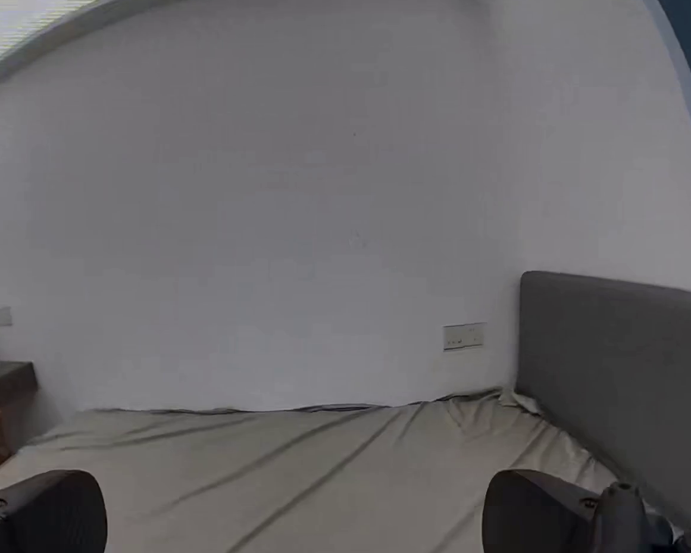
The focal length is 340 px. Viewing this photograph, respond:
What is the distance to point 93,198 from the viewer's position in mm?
1113

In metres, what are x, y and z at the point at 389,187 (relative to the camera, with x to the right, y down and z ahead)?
(0.167, -0.329, 1.235)

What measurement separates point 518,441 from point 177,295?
1.300 meters

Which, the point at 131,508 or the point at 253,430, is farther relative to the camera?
the point at 253,430

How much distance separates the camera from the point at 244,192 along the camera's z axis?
1.183 m

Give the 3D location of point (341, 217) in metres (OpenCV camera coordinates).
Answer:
(-0.012, -0.214, 1.223)

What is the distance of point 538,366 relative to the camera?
1119mm

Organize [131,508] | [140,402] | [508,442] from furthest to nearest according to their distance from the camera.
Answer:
[140,402], [508,442], [131,508]

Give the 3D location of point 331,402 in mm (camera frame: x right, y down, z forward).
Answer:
(-48, 489, 1254)

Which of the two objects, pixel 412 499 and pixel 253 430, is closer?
pixel 412 499

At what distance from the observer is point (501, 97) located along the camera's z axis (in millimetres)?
1260

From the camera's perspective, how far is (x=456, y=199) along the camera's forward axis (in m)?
1.262

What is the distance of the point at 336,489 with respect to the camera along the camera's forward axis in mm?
753

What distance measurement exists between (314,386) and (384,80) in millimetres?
1232

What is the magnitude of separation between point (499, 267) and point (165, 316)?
4.387 ft

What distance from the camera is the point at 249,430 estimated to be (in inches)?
42.14

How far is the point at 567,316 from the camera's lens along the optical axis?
965 mm

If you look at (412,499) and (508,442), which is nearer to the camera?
(412,499)

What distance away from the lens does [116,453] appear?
84.1 cm

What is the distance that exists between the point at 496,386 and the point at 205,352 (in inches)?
47.60

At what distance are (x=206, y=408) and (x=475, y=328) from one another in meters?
1.134

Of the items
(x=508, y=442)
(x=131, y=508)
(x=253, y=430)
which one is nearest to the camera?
(x=131, y=508)

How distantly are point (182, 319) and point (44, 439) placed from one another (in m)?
0.779
